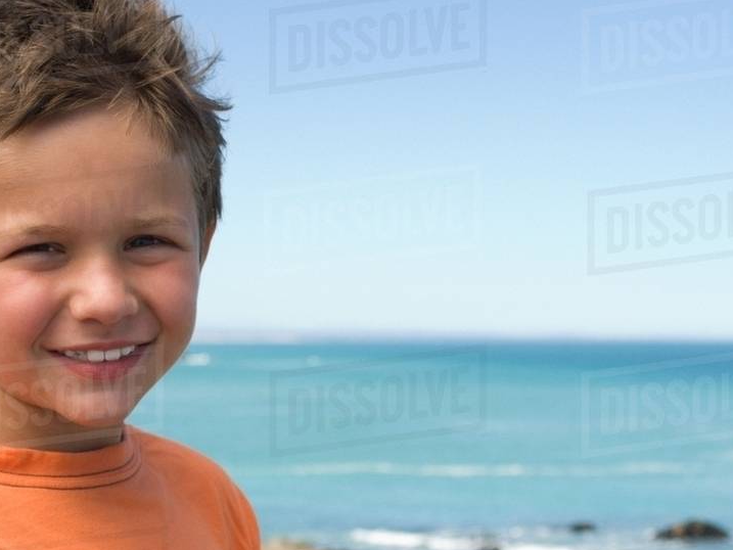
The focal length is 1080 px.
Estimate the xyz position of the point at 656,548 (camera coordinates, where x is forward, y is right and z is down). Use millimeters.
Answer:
(19192, 5209, 4906)

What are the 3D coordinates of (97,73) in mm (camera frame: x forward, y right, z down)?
(1097, -271, -203)

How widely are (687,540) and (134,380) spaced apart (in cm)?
2032

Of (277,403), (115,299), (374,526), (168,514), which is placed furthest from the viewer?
(277,403)

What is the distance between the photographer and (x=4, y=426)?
1.13m

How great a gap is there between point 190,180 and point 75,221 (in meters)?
0.16

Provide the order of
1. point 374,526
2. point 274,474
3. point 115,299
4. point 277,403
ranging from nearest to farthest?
point 115,299
point 374,526
point 274,474
point 277,403

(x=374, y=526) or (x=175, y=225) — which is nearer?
(x=175, y=225)

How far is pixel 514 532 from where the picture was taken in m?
21.1

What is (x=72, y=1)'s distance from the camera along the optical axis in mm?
1179

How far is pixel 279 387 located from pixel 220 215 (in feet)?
128

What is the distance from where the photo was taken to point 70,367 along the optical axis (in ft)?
3.60

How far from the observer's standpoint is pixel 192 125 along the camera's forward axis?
1182mm

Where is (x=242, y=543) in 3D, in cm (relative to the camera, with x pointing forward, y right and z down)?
(137, -16, 34)

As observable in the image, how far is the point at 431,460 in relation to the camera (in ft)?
94.9

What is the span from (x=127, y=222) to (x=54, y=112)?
0.41 ft

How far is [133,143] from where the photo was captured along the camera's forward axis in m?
1.09

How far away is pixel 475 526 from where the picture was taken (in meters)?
21.6

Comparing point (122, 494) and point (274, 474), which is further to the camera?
point (274, 474)

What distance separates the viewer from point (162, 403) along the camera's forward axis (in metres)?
30.0

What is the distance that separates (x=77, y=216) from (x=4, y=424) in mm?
253

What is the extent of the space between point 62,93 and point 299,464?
25.7 meters

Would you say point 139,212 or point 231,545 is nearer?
point 139,212
